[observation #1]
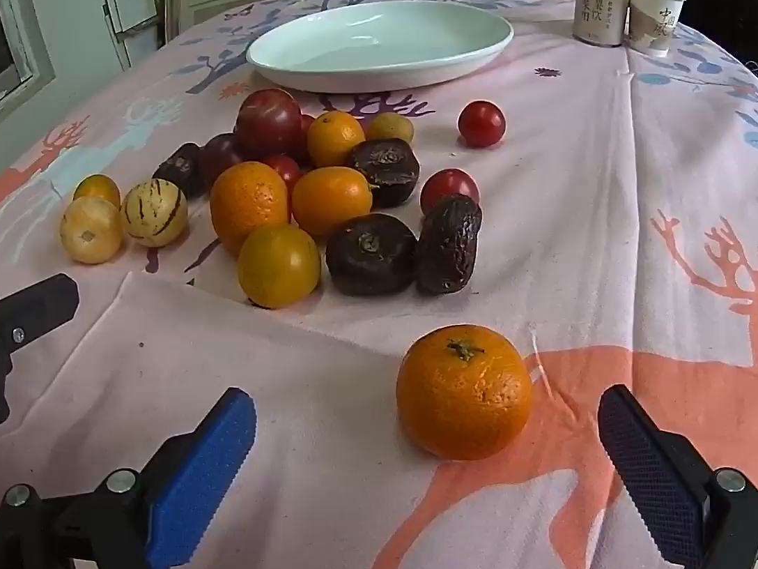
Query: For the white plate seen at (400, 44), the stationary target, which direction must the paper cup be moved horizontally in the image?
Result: left
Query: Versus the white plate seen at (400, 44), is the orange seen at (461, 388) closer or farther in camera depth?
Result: closer
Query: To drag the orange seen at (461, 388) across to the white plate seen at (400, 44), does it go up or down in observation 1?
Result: up
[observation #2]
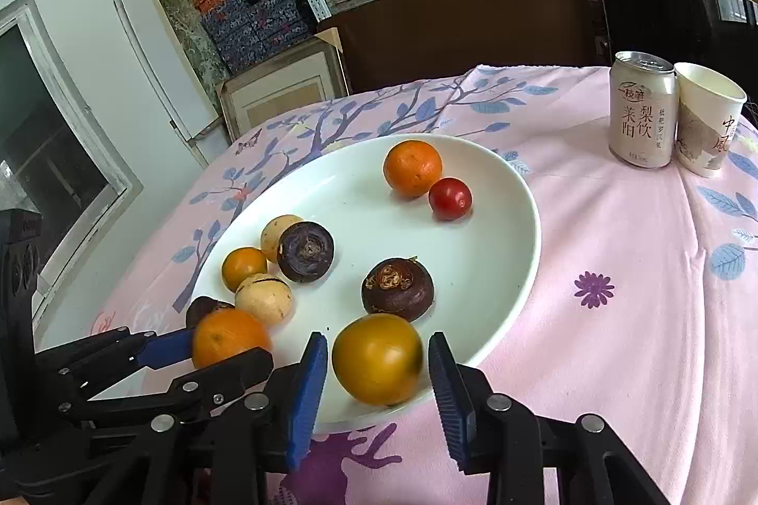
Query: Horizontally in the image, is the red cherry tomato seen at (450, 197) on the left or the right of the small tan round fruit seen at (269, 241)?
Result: right
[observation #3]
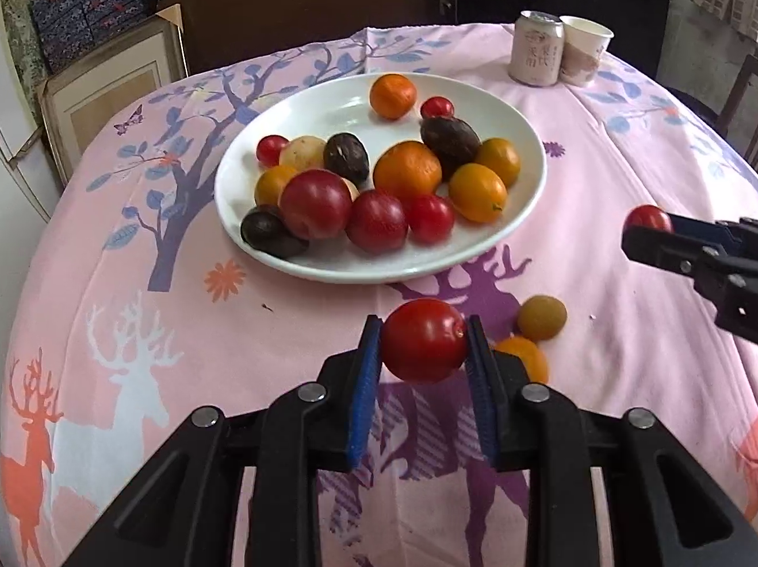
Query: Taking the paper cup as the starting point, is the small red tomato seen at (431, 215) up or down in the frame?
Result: down
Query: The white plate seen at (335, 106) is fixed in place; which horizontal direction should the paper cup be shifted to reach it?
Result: left
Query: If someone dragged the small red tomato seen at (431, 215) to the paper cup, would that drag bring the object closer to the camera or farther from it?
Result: farther
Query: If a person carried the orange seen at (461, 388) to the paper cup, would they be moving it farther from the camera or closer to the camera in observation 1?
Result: farther
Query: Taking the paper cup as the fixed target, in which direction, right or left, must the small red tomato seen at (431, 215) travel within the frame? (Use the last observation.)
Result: right
